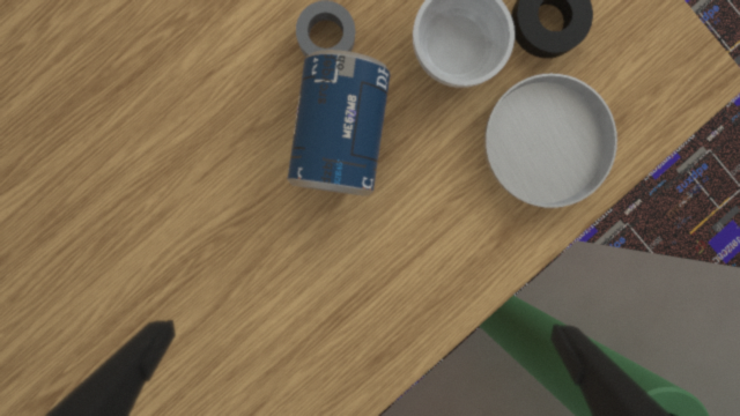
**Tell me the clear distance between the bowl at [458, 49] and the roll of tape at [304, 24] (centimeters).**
5 centimetres

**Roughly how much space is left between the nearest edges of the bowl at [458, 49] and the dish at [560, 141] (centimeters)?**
2 centimetres

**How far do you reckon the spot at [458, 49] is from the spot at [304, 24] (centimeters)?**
14 centimetres

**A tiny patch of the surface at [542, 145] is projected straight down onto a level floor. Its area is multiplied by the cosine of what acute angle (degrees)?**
0 degrees

